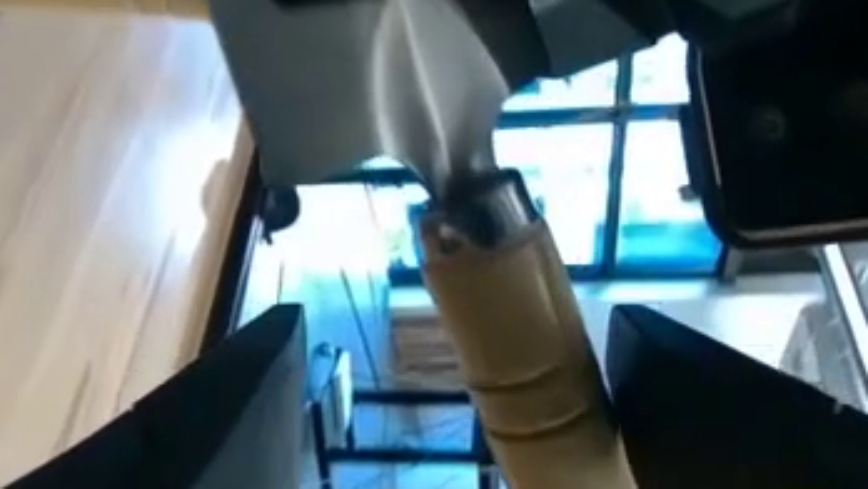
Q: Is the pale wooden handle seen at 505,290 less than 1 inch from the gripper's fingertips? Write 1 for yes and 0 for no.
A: 1
